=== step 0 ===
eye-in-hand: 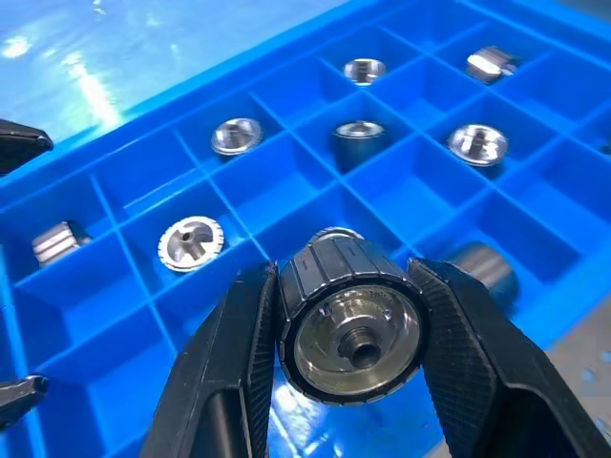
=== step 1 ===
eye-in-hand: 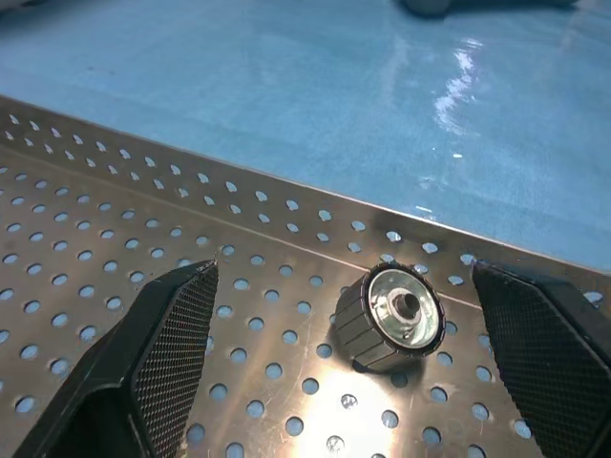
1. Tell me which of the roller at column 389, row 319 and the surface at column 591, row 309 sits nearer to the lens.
surface at column 591, row 309
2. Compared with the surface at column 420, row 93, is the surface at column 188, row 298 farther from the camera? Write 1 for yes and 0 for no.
0
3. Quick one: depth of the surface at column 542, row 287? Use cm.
7.5
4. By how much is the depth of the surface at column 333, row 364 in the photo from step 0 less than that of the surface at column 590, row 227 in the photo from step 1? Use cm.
11.0
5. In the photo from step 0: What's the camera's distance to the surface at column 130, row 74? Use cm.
30.6
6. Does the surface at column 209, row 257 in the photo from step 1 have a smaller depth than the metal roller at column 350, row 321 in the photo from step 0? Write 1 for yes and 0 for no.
0
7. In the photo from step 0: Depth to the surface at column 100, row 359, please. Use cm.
16.4
